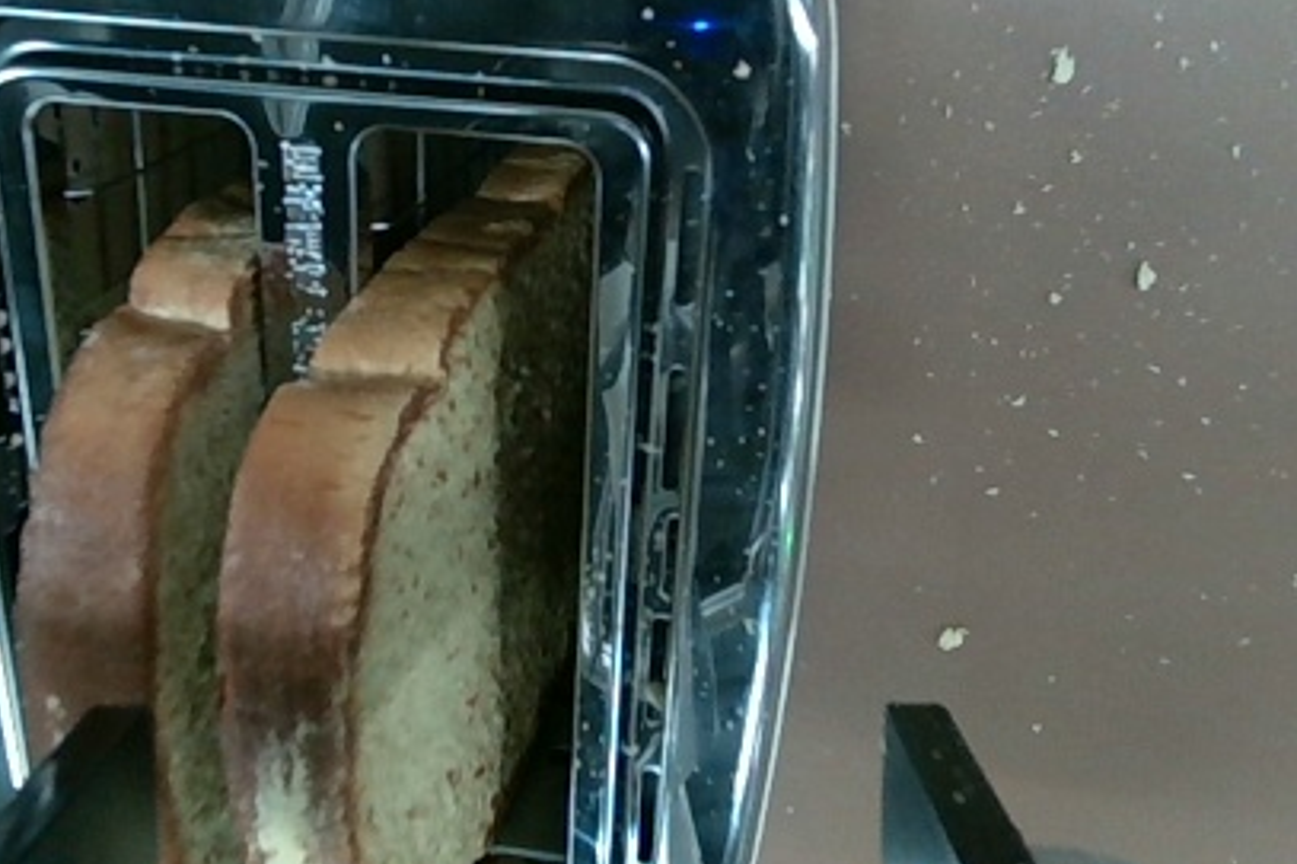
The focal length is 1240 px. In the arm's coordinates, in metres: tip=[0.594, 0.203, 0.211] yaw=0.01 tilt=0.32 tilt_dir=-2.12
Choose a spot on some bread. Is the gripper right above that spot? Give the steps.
Bread: pixel (409, 486)
Spot straight below the gripper: (574, 570)
Gap right in the picture ≈ -0.017 m
Gap up in the picture ≈ 0.029 m
Picture right, in the arm's axes = (cos(yaw), sin(yaw)) = (cos(0.01), sin(0.01)) = (1.000, 0.010)
Picture up, in the arm's axes = (-sin(yaw), cos(yaw)) = (-0.010, 1.000)
Move = gap right · picture right + gap up · picture up = -0.017 · (1.000, 0.010) + 0.029 · (-0.010, 1.000) = (-0.017, 0.029) m
Goal = tip + move = (0.594, 0.203) + (-0.017, 0.029) = (0.577, 0.232) m
Distance to move = √((-0.017)² + 0.029²) = 0.034 m
Lined up (within 0.02 m)? 0.034 ≥ 0.02, so no
